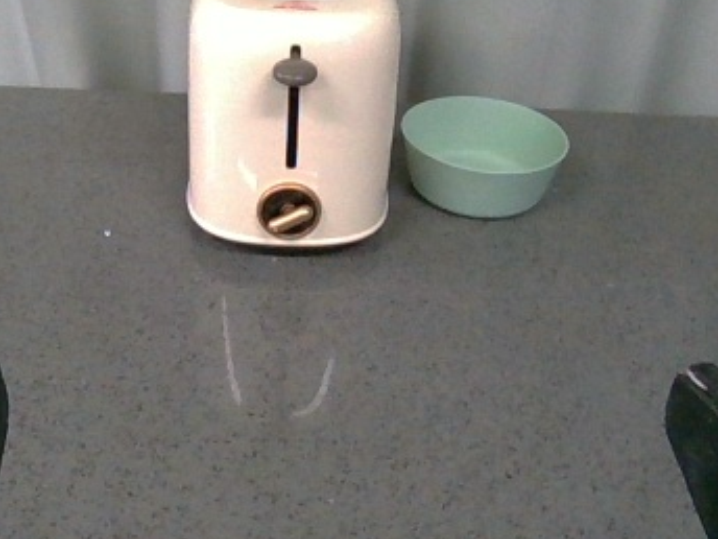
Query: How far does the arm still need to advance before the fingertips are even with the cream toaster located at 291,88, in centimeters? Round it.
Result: Estimated 36 cm.
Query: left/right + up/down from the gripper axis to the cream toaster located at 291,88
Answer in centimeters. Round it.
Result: You'd move 1 cm to the right and 11 cm down.
